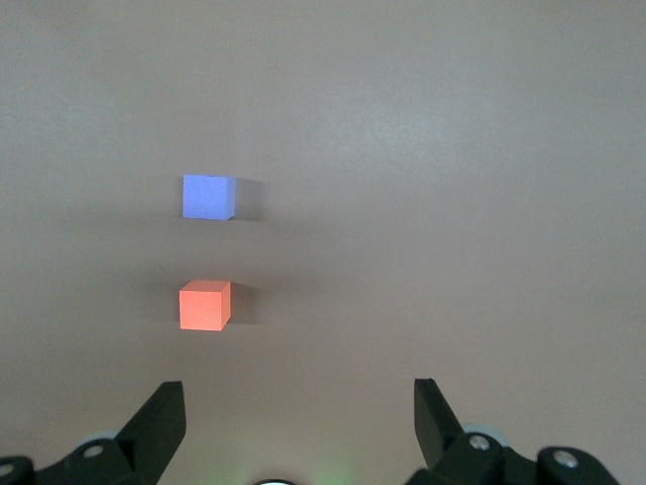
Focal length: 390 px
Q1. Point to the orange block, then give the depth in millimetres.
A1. <204, 306>, 576 millimeters

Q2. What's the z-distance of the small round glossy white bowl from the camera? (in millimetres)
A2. can't see any small round glossy white bowl

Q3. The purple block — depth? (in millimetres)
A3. 544 millimeters

